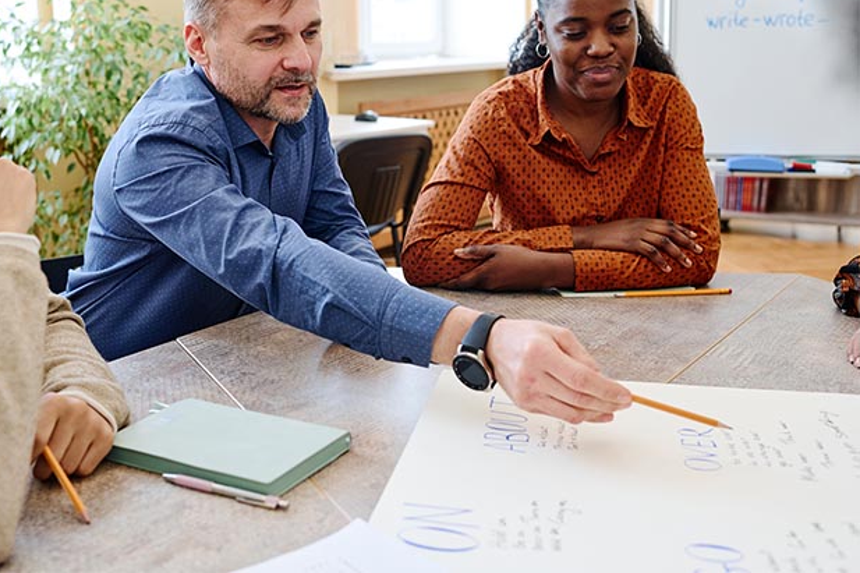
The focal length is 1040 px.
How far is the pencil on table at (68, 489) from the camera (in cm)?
92.5
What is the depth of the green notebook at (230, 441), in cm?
100.4
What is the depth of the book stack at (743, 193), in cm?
456.6
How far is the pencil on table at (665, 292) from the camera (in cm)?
175.1
